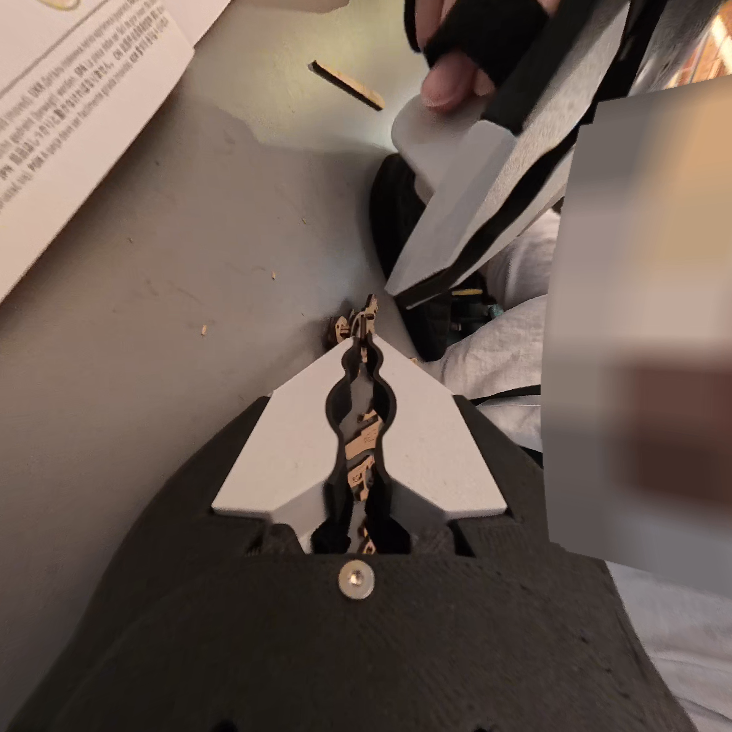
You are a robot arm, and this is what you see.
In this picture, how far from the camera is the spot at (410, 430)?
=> approximately 8.3 centimeters
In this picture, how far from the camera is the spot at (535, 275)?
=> approximately 36.9 centimeters
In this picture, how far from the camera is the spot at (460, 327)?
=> approximately 100.2 centimeters
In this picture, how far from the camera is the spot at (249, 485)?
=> approximately 6.9 centimeters
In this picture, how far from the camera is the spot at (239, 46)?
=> approximately 12.0 centimeters
